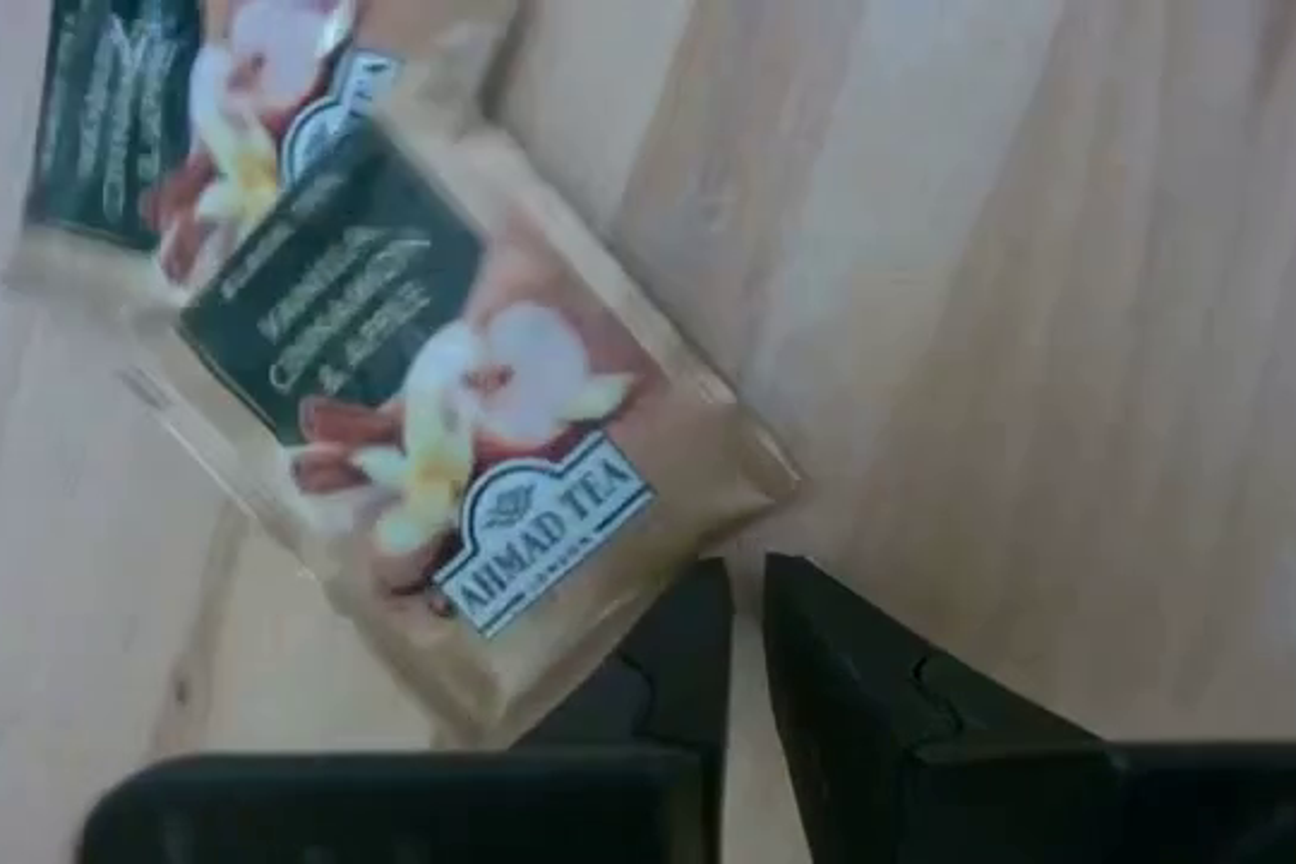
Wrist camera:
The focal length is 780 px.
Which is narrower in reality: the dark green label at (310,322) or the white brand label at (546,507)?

white brand label

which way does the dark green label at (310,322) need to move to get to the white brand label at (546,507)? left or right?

right

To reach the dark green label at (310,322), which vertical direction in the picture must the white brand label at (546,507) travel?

up

